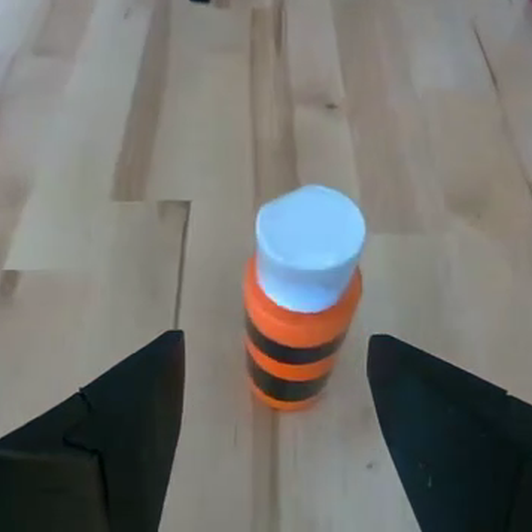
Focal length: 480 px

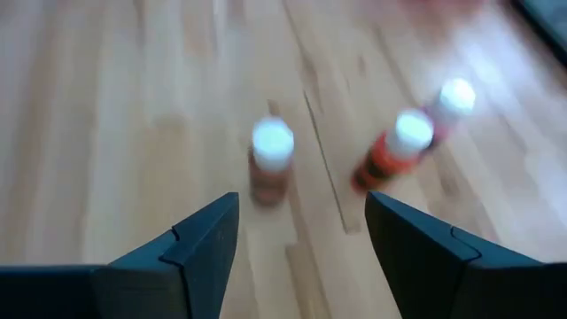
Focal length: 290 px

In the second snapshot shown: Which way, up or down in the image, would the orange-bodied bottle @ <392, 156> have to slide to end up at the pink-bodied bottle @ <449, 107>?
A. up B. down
A. up

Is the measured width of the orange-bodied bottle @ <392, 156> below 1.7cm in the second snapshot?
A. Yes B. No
B. No

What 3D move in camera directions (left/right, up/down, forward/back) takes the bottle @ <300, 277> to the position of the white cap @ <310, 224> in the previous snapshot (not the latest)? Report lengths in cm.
0.3cm to the right, 1.3cm up, 0.3cm forward

